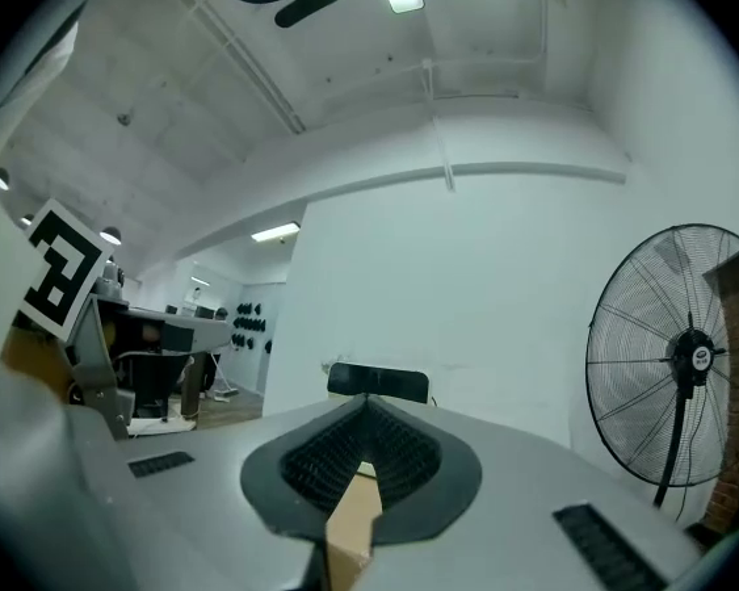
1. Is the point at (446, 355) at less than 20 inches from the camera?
No
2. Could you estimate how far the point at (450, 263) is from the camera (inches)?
About 34.5 inches
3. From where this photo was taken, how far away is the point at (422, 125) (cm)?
About 118.7 centimeters
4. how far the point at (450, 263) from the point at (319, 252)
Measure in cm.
About 75.8 centimeters
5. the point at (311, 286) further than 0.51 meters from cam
Yes
